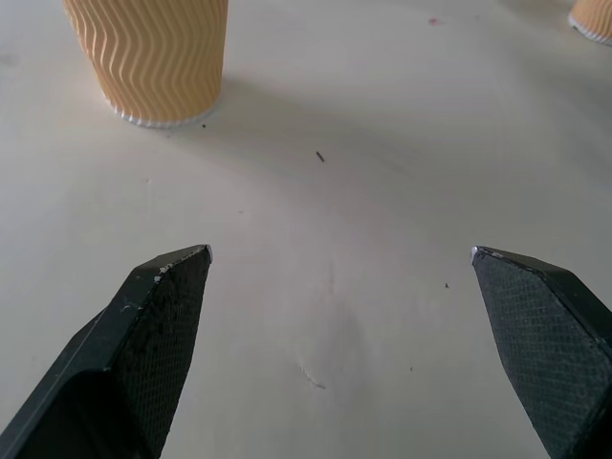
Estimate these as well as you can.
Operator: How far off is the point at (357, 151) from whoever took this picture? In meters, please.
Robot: Maybe 0.186 meters.
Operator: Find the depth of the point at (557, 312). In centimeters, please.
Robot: Approximately 6.7 centimeters.
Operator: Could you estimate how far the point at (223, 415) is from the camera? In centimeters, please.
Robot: Around 10.9 centimeters.
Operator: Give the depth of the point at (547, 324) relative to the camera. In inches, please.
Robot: The camera is 2.8 inches from the point at (547, 324).
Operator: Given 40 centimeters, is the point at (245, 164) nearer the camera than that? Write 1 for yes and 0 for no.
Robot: 1
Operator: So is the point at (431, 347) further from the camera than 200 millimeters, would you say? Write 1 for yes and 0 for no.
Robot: 0
